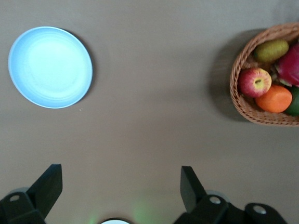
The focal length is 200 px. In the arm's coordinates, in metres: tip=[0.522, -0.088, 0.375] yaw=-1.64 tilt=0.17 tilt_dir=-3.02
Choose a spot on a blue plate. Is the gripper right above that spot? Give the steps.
Blue plate: at (50, 66)
Spot straight below the gripper: (125, 88)
Gap right in the picture ≈ -0.184 m
Gap up in the picture ≈ 0.062 m
Picture right, in the arm's axes = (cos(yaw), sin(yaw)) = (cos(-1.64), sin(-1.64)) = (-0.069, -0.998)
Picture up, in the arm's axes = (-sin(yaw), cos(yaw)) = (0.998, -0.069)
Move = gap right · picture right + gap up · picture up = -0.184 · (-0.069, -0.998) + 0.062 · (0.998, -0.069) = (0.075, 0.179) m
Target = tip + move = (0.522, -0.088) + (0.075, 0.179) = (0.597, 0.091) m
Length of the move = √(0.075² + 0.179²) = 0.194 m
Lined up (within 0.02 m)? 0.194 ≥ 0.02, so no
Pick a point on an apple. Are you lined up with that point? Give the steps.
Apple: at (255, 82)
Spot straight below the gripper: (125, 88)
Gap right in the picture ≈ 0.303 m
Gap up in the picture ≈ 0.020 m
Picture right, in the arm's axes = (cos(yaw), sin(yaw)) = (cos(-1.64), sin(-1.64)) = (-0.069, -0.998)
Picture up, in the arm's axes = (-sin(yaw), cos(yaw)) = (0.998, -0.069)
Move = gap right · picture right + gap up · picture up = 0.303 · (-0.069, -0.998) + 0.020 · (0.998, -0.069) = (-0.001, -0.304) m
Target = tip + move = (0.522, -0.088) + (-0.001, -0.304) = (0.521, -0.392) m
Length of the move = √((-0.001)² + (-0.304)²) = 0.304 m
Lined up (within 0.02 m)? 0.304 ≥ 0.02, so no
